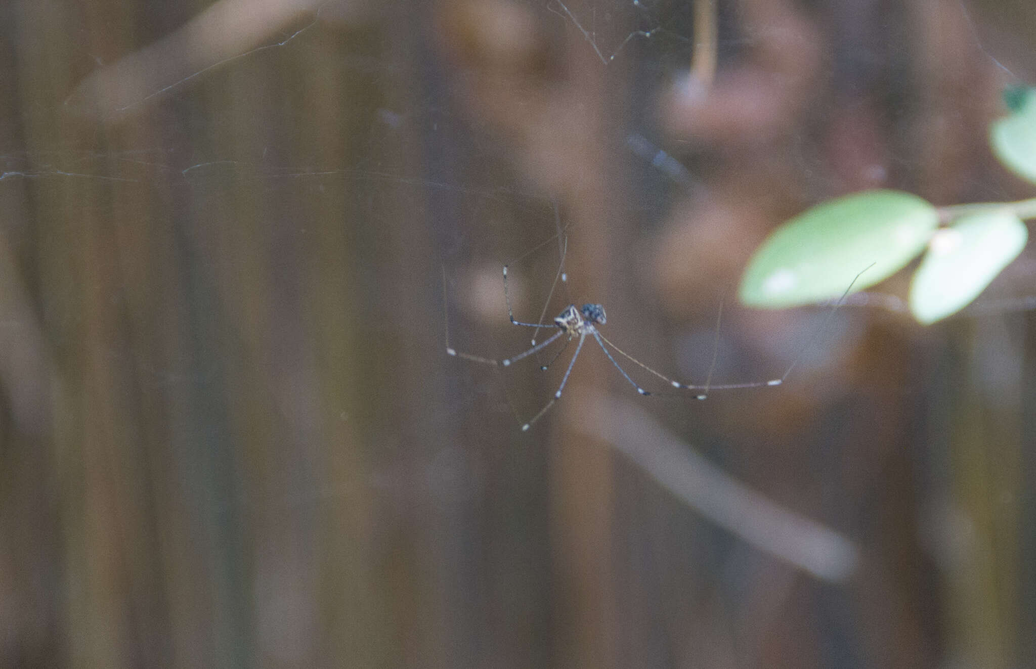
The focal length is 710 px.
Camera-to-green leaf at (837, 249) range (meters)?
approx. 0.068 metres

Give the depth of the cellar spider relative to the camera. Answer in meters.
approx. 0.077 metres

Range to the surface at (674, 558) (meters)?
approx. 0.079 metres

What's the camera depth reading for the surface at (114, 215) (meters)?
approx. 0.074 metres

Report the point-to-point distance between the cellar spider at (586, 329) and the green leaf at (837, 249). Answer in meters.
approx. 0.026 metres

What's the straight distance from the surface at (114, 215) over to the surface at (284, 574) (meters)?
approx. 0.044 metres

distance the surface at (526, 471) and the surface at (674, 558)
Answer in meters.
approx. 0.019 metres

